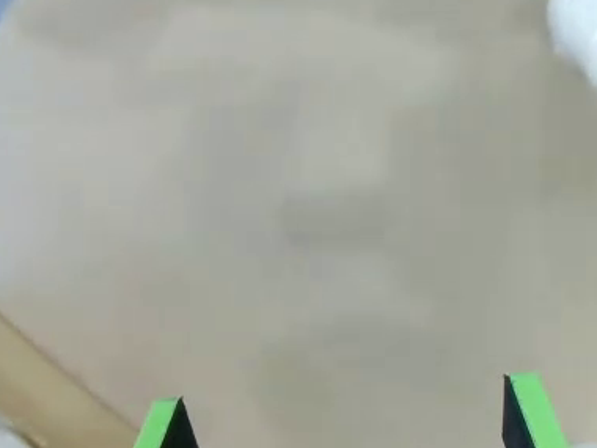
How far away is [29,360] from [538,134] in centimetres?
38.7

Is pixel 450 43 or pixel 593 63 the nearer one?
pixel 593 63

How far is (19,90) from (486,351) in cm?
36.1

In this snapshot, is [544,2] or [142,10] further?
[142,10]

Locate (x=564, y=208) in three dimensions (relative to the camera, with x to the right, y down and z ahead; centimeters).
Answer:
(14.5, -0.9, 28.9)

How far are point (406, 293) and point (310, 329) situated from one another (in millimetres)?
64

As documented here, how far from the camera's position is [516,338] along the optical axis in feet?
1.02

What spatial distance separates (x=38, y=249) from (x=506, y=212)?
323mm

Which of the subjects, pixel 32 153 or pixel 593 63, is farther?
pixel 32 153

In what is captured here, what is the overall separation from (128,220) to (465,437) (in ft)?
0.85

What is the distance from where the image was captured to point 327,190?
32.5 centimetres

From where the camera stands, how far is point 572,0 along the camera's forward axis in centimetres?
21.8

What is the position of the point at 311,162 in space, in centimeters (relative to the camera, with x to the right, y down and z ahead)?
(0.7, -3.5, 32.4)

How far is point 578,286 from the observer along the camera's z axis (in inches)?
11.62

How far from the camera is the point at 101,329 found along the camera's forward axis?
1.291 ft

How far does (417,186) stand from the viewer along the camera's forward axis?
1.018 ft

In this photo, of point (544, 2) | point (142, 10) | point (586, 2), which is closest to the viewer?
point (586, 2)

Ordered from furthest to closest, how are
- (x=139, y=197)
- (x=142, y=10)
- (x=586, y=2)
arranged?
(x=139, y=197) → (x=142, y=10) → (x=586, y=2)

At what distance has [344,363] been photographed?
1.132ft

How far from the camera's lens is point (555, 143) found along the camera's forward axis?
0.930 feet

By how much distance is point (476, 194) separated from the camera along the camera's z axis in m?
0.30

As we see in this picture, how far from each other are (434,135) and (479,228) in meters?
0.06

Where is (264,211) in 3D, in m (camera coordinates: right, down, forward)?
(-0.020, -0.007, 0.338)
